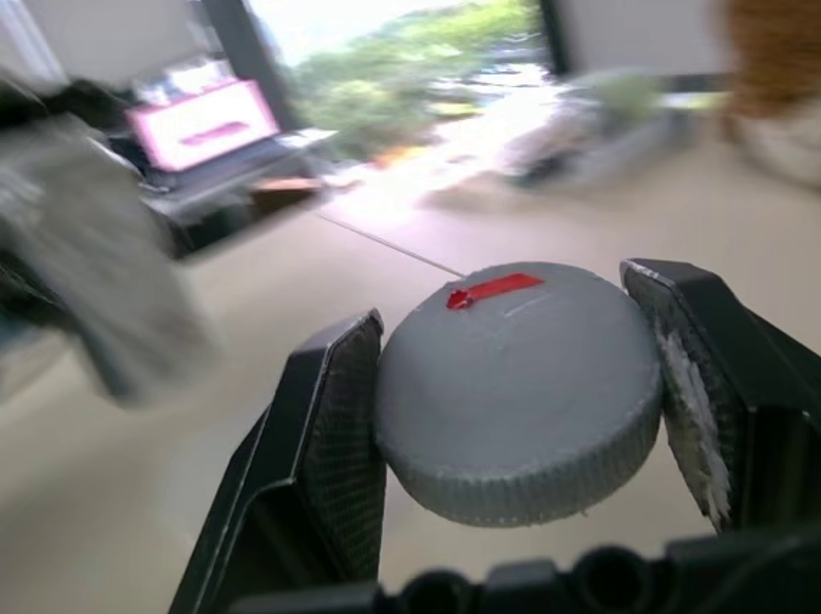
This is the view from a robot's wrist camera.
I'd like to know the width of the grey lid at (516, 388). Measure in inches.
1.6 in
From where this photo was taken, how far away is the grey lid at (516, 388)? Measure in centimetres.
8.1 cm
